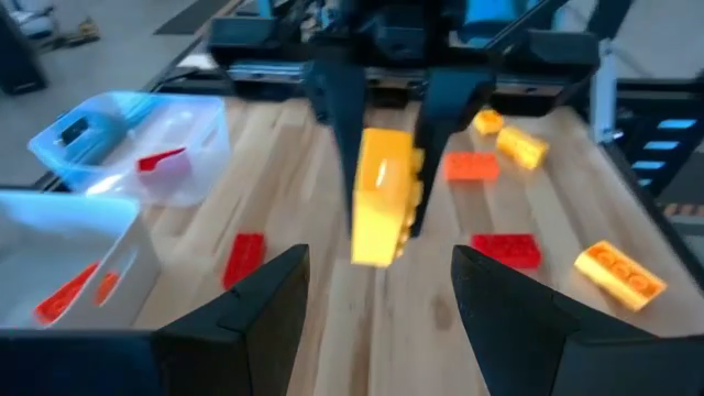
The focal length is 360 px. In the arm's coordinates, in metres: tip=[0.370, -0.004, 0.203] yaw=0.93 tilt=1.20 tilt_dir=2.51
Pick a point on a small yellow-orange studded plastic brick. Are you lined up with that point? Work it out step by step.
Small yellow-orange studded plastic brick: at (602, 263)
Going straight down, the gripper lands: below the picture
Error right in the picture ≈ 0.226 m
Error up in the picture ≈ 0.149 m
Picture right, in the arm's axes = (cos(yaw), sin(yaw)) = (cos(0.93), sin(0.93)) = (0.598, 0.802)
Picture up, in the arm's axes = (-sin(yaw), cos(yaw)) = (-0.802, 0.598)
Move = error right × picture right + error up × picture up = 0.226 × (0.598, 0.802) + 0.149 × (-0.802, 0.598) = (0.016, 0.270) m
Goal = tip + move = (0.370, -0.004) + (0.016, 0.270) = (0.386, 0.266) m
Length of the move = √(0.016² + 0.270²) = 0.270 m
Lined up (within 0.02 m)? 0.270 ≥ 0.02, so no
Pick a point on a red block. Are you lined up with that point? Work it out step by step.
Red block: at (512, 249)
Going straight down, the gripper lands: below the picture
Error right in the picture ≈ 0.144 m
Error up in the picture ≈ 0.168 m
Picture right, in the arm's axes = (cos(yaw), sin(yaw)) = (cos(0.93), sin(0.93)) = (0.598, 0.802)
Picture up, in the arm's axes = (-sin(yaw), cos(yaw)) = (-0.802, 0.598)
Move = error right × picture right + error up × picture up = 0.144 × (0.598, 0.802) + 0.168 × (-0.802, 0.598) = (-0.049, 0.216) m
Goal = tip + move = (0.370, -0.004) + (-0.049, 0.216) = (0.321, 0.212) m
Length of the move = √((-0.049)² + 0.216²) = 0.221 m
Lined up (within 0.02 m)? 0.221 ≥ 0.02, so no
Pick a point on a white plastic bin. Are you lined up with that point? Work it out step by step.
White plastic bin: at (67, 231)
Going straight down, the gripper lands: below the picture
Error right in the picture ≈ -0.316 m
Error up in the picture ≈ 0.187 m
Picture right, in the arm's axes = (cos(yaw), sin(yaw)) = (cos(0.93), sin(0.93)) = (0.598, 0.802)
Picture up, in the arm's axes = (-sin(yaw), cos(yaw)) = (-0.802, 0.598)
Move = error right × picture right + error up × picture up = -0.316 × (0.598, 0.802) + 0.187 × (-0.802, 0.598) = (-0.339, -0.142) m
Goal = tip + move = (0.370, -0.004) + (-0.339, -0.142) = (0.031, -0.146) m
Length of the move = √((-0.339)² + (-0.142)²) = 0.368 m
Lined up (within 0.02 m)? 0.368 ≥ 0.02, so no
